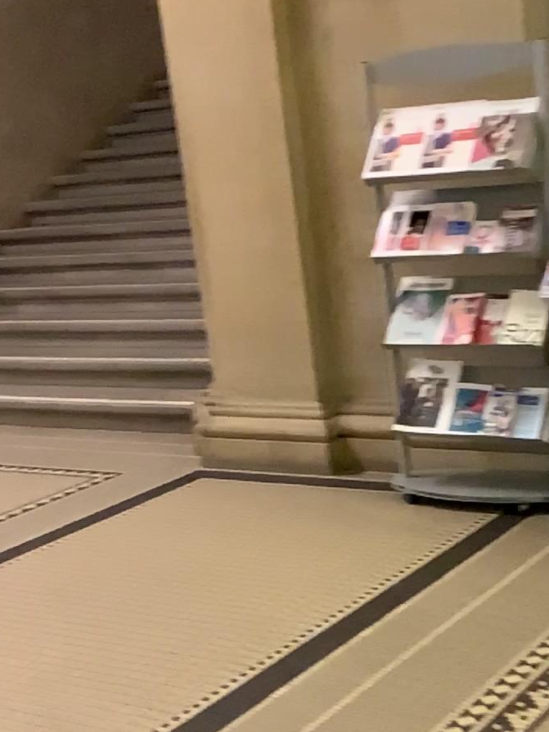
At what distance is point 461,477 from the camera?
4.79 meters

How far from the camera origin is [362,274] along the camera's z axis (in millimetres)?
4991

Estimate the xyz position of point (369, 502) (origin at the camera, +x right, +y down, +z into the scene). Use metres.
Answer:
(0.36, 0.51, 4.90)

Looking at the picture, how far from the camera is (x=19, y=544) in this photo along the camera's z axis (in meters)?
4.90

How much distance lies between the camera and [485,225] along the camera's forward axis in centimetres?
454

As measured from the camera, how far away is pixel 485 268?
4492 mm

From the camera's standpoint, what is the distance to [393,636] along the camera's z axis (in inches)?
140

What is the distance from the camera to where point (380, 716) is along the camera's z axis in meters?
3.08

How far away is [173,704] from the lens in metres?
3.31

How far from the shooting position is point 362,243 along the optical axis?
501 centimetres
